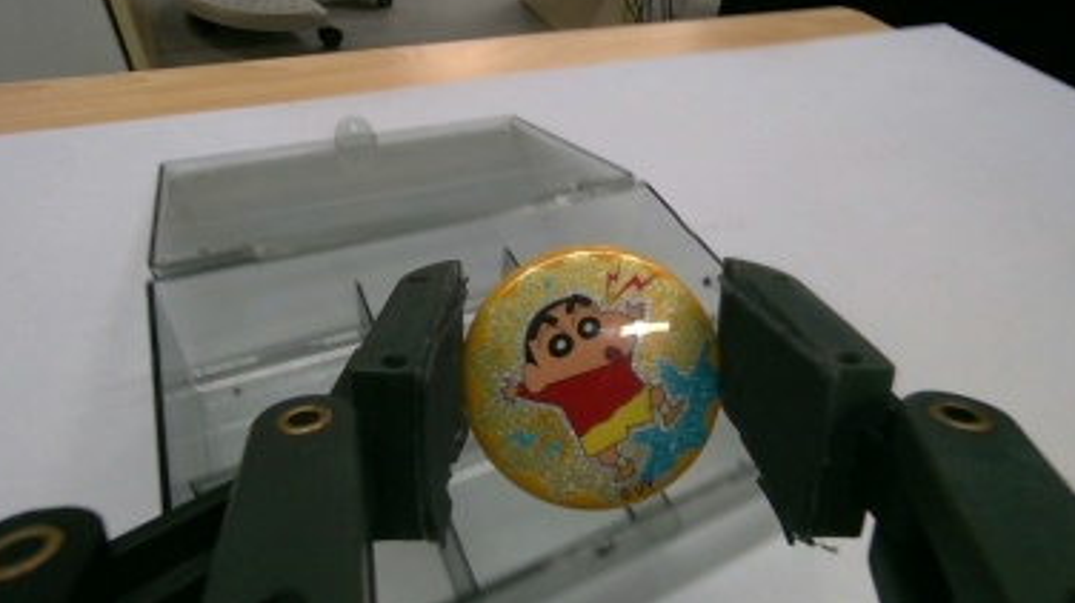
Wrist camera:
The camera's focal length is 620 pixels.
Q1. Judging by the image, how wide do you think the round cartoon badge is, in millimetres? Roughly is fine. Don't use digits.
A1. thirty-seven millimetres

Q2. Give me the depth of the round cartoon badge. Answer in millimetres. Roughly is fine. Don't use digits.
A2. ninety-one millimetres

